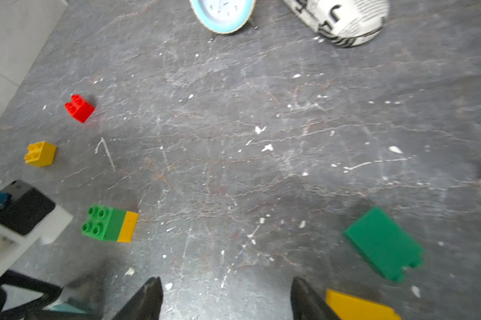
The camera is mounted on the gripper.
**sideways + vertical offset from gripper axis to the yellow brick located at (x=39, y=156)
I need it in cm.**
Left: 29.7 cm, down: 2.5 cm.

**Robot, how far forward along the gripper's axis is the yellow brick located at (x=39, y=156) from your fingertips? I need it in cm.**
22.0 cm.

